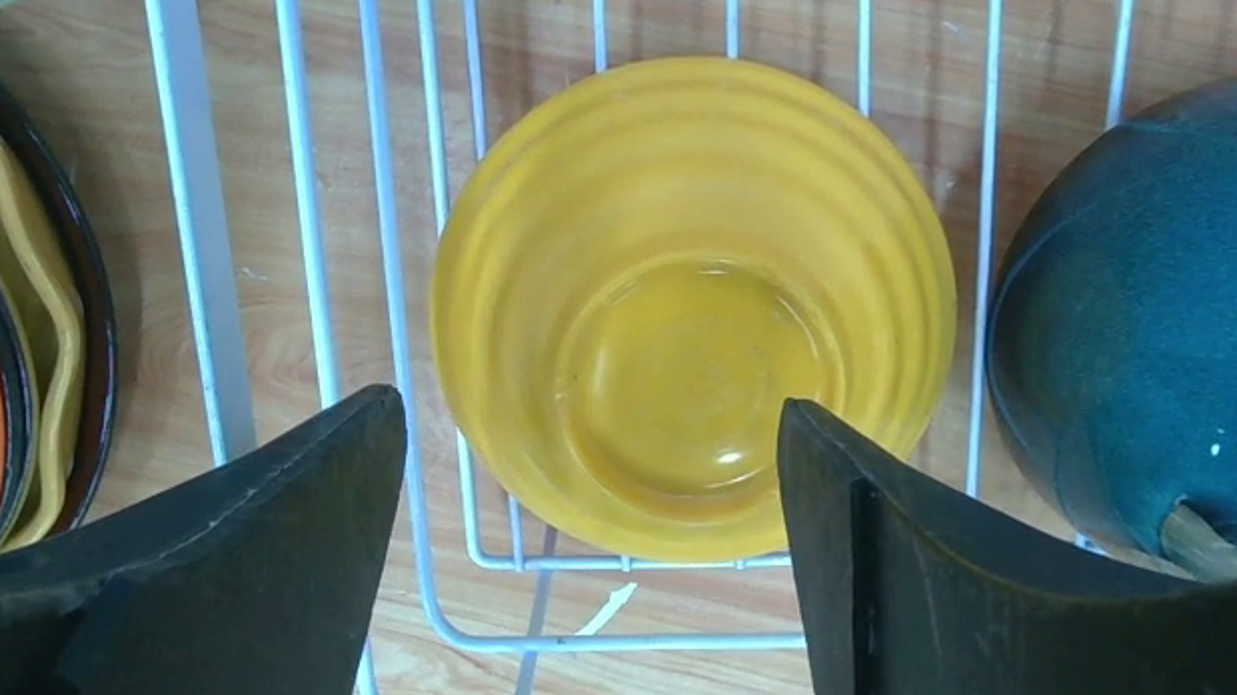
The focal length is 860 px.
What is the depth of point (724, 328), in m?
0.166
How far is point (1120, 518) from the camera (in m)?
0.181
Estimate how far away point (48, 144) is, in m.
0.213
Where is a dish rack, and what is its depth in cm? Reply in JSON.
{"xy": [208, 264], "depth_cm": 12.3}
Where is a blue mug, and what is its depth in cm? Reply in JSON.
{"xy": [1232, 314], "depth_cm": 15.7}
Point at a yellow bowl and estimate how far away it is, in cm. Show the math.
Position in the image: (696, 264)
Edges: (485, 462), (891, 148)
Apparent size = √((891 - 485)² + (462 - 148)²) = 513 px
Physical size ≈ 10.6 cm
Depth = focal length × physical size / apparent size = 860 × 10.6 / 513 = 17.8 cm
